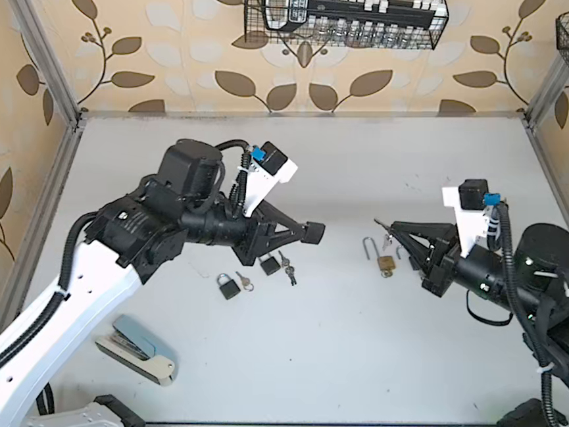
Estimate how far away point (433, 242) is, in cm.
61.9
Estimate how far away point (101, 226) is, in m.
0.50
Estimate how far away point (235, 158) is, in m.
0.59
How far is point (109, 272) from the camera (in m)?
0.47
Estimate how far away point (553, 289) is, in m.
0.51
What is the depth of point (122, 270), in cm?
47.1
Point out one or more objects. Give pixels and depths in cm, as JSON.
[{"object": "black padlock", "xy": [229, 288], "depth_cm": 93.5}, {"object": "black white tool in basket", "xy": [287, 0], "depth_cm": 85.8}]
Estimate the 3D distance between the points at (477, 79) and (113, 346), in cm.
100.0
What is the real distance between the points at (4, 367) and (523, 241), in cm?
51.9
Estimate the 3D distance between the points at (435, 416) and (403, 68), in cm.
74.3
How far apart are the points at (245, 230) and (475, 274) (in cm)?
28.5
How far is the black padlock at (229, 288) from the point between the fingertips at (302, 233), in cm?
32.5
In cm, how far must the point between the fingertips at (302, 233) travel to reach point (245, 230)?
10.4
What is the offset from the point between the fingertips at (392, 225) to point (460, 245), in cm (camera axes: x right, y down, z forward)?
6.3, 1.4, -8.3
